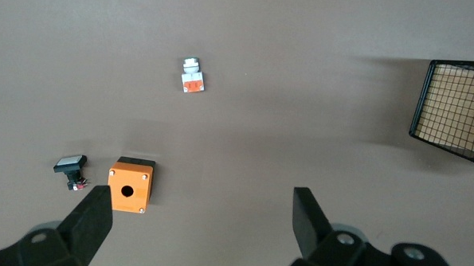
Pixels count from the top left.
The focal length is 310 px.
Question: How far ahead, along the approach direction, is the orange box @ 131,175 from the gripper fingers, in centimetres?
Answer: 37.3

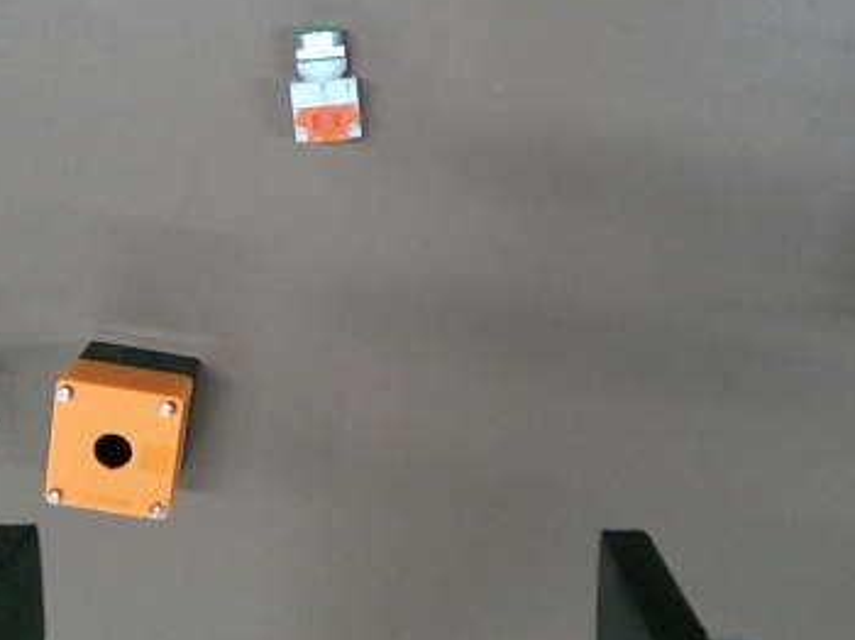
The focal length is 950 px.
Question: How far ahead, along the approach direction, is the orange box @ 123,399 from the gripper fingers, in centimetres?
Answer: 36.1

